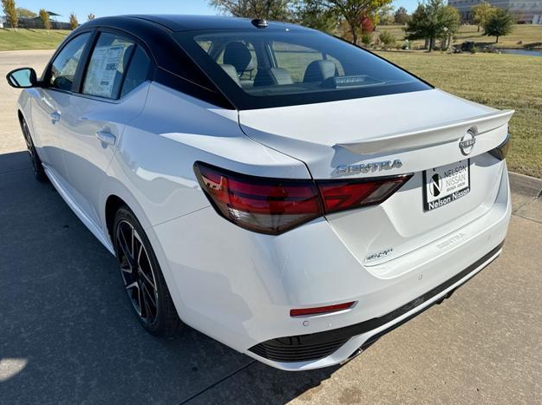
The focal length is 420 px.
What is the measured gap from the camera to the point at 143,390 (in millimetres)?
2022

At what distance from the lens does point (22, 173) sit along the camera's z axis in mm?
5069

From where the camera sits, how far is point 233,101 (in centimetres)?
178

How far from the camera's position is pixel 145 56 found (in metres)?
2.21

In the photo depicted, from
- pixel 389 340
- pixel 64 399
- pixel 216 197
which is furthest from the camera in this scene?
pixel 389 340

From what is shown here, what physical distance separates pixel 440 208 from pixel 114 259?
2.36 meters

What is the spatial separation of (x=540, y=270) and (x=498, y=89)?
905 cm

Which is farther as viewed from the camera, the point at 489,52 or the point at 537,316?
the point at 489,52

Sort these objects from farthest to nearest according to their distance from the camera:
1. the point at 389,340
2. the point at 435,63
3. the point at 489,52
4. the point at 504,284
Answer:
the point at 489,52 > the point at 435,63 > the point at 504,284 > the point at 389,340

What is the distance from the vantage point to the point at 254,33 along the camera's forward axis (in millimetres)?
2593

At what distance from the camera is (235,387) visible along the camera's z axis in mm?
2052

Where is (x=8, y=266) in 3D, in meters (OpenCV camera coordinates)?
(-1.90, 0.46, 3.06)

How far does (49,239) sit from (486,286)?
3.32 metres

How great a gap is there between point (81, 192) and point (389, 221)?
2247mm

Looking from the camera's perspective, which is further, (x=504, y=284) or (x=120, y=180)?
(x=504, y=284)

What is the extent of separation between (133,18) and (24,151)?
14.6ft

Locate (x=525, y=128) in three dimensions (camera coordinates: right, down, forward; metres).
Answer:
(3.94, -1.14, 6.59)

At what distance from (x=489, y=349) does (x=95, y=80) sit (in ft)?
9.30

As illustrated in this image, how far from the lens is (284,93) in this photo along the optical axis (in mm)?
1991

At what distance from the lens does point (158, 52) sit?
212 cm

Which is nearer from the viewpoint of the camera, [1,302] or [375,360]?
[375,360]

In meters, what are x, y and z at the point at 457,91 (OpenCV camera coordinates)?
(4.56, -2.72, 10.40)

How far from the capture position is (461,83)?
39.5 feet
